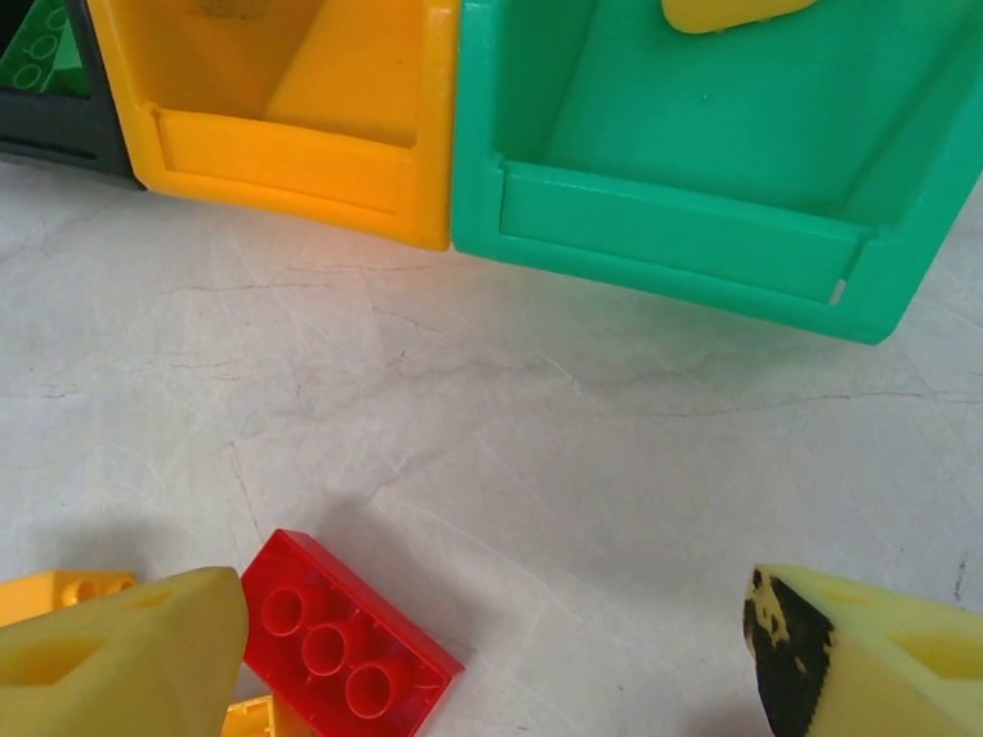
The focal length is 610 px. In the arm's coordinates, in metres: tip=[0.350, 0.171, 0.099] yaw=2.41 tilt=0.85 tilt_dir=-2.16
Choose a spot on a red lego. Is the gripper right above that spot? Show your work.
Red lego: at (346, 647)
Where the gripper would land: (542, 603)
Offset right in the picture ≈ -0.050 m
Offset up in the picture ≈ -0.010 m
Picture right, in the arm's axes = (cos(yaw), sin(yaw)) = (cos(2.41), sin(2.41)) = (-0.744, 0.668)
Picture up, in the arm's axes = (-sin(yaw), cos(yaw)) = (-0.668, -0.744)
Move = offset right · picture right + offset up · picture up = -0.050 · (-0.744, 0.668) + (-0.010) · (-0.668, -0.744) = (0.044, -0.026) m
New position = tip + move = (0.350, 0.171) + (0.044, -0.026) = (0.394, 0.145) m
Distance to move = √(0.044² + (-0.026)²) = 0.051 m
Lined up (within 0.02 m)? 0.051 ≥ 0.02, so no
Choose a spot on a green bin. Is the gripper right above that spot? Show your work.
Green bin: at (691, 231)
Where the gripper would land: (542, 603)
Offset right in the picture ≈ 0.047 m
Offset up in the picture ≈ 0.090 m
Picture right, in the arm's axes = (cos(yaw), sin(yaw)) = (cos(2.41), sin(2.41)) = (-0.744, 0.668)
Picture up, in the arm's axes = (-sin(yaw), cos(yaw)) = (-0.668, -0.744)
Move = offset right · picture right + offset up · picture up = 0.047 · (-0.744, 0.668) + 0.090 · (-0.668, -0.744) = (-0.095, -0.036) m
New position = tip + move = (0.350, 0.171) + (-0.095, -0.036) = (0.255, 0.135) m
Distance to move = √((-0.095)² + (-0.036)²) = 0.102 m
Lined up (within 0.02 m)? 0.102 ≥ 0.02, so no
